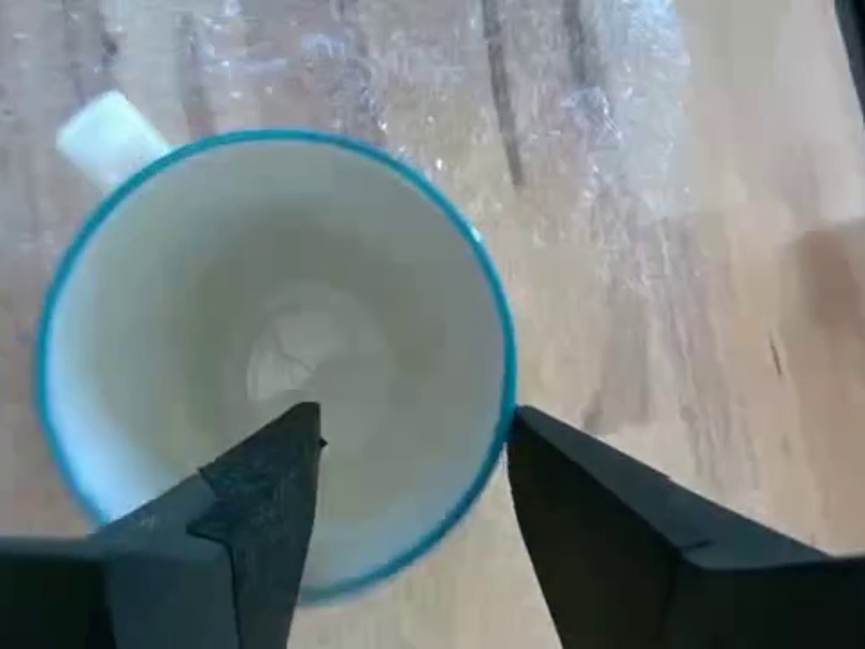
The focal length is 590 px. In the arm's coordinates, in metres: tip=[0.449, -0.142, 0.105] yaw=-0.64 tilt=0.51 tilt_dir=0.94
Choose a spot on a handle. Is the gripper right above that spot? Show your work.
Handle: at (110, 132)
Where the gripper would land: (395, 426)
Offset right in the picture ≈ -0.104 m
Offset up in the picture ≈ 0.107 m
Picture right, in the arm's axes = (cos(yaw), sin(yaw)) = (cos(-0.64), sin(-0.64)) = (0.802, -0.597)
Picture up, in the arm's axes = (-sin(yaw), cos(yaw)) = (0.597, 0.802)
Move = offset right × picture right + offset up × picture up = -0.104 × (0.802, -0.597) + 0.107 × (0.597, 0.802) = (-0.020, 0.148) m
New position = tip + move = (0.449, -0.142) + (-0.020, 0.148) = (0.429, 0.006) m
Length of the move = √((-0.020)² + 0.148²) = 0.149 m
Lined up (within 0.02 m)? 0.149 ≥ 0.02, so no
